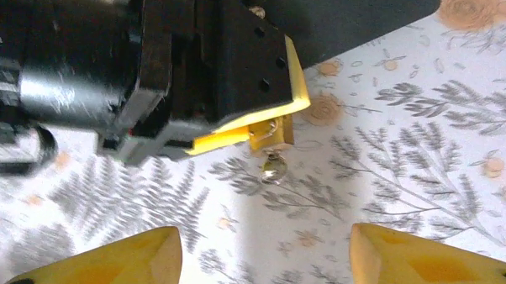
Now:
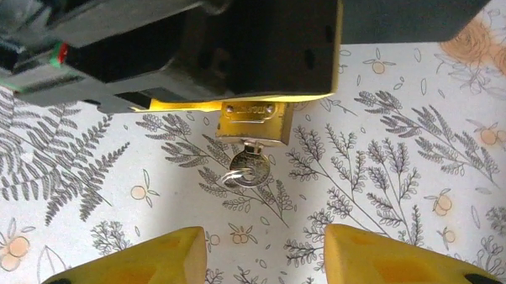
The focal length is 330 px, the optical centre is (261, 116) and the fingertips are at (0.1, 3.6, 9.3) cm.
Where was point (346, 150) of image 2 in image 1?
[381, 144]
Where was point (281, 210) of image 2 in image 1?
[337, 210]
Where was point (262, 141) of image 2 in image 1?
[276, 147]
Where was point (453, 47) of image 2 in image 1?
[459, 20]
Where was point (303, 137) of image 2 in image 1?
[340, 144]
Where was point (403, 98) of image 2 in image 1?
[422, 83]
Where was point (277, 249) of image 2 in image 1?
[342, 244]
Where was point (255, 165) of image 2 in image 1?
[278, 166]
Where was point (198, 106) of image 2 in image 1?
[222, 136]
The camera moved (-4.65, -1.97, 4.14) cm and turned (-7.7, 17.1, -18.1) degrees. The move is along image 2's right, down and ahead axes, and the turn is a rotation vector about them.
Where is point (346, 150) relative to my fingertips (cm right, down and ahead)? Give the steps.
Match in image 1: (381, 144)
Lens distortion: small
With the camera's turn undone = (381, 144) rotated by (7.7, -17.1, 18.1) degrees = (272, 118)
Parallax in x = 272 - 346 = -74 px
Pixels from centre = 272 - 261 = 11 px
Depth = (focal length * move right - pixels from centre * move ahead) / parallax = (330 * (-4.65) - 11 * 4.14) / (-74) = (-1534.5 - 45.54) / (-74) = -1580.04 / (-74) = 21.4 cm
Right of the camera = (x - centre x) * depth / focal length = (346 - 261) * 21.4 / 330 = 5.5 cm
Down from the camera = (y - centre y) * depth / focal length = (150 - 116) * 21.4 / 330 = 2.2 cm
Offset = (right, down, depth) - fingertips = (5.5, 2.2, 21.4) - (0.1, 3.6, 9.3) = (5.4, -1.4, 12.1) cm
Would the fingertips close on that exact spot? no
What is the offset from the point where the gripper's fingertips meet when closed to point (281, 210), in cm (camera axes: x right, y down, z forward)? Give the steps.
Match in image 1: (337, 210)
Lens distortion: small
With the camera's turn undone = (337, 210) rotated by (7.7, -17.1, 18.1) degrees = (213, 166)
Parallax in x = 213 - 281 = -68 px
Pixels from centre = 213 - 261 = -48 px
Depth = (focal length * move right - pixels from centre * move ahead) / parallax = (330 * (-4.65) - (-48) * 4.14) / (-68) = (-1534.5 - (-198.72)) / (-68) = -1335.78 / (-68) = 19.6 cm
Right of the camera = (x - centre x) * depth / focal length = (281 - 261) * 19.6 / 330 = 1.2 cm
Down from the camera = (y - centre y) * depth / focal length = (210 - 116) * 19.6 / 330 = 5.6 cm
Offset = (right, down, depth) - fingertips = (1.2, 5.6, 19.6) - (0.1, 3.6, 9.3) = (1.1, 2.0, 10.3) cm
Would the fingertips close on that exact spot? no
